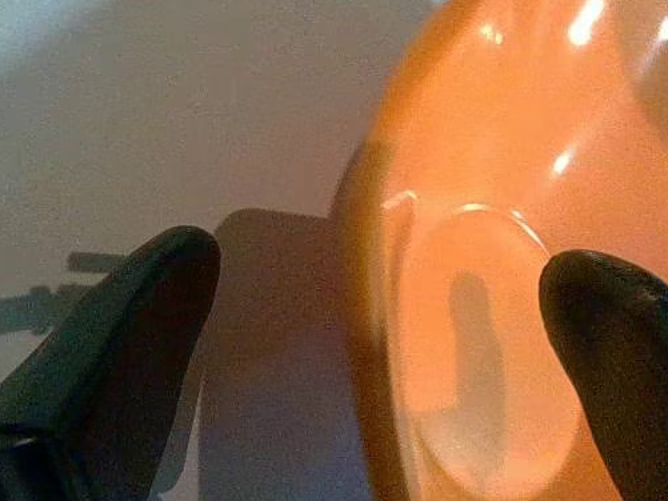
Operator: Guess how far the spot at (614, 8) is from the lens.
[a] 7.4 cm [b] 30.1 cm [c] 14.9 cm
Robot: c
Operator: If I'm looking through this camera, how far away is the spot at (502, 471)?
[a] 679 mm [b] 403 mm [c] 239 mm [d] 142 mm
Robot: d
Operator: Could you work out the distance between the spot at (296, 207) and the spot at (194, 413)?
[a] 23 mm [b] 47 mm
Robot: b
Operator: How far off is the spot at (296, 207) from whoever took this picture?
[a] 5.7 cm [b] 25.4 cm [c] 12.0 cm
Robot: c
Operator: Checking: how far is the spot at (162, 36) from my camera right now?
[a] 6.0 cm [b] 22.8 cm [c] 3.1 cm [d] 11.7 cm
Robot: d
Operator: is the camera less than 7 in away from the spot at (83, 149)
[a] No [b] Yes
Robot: b
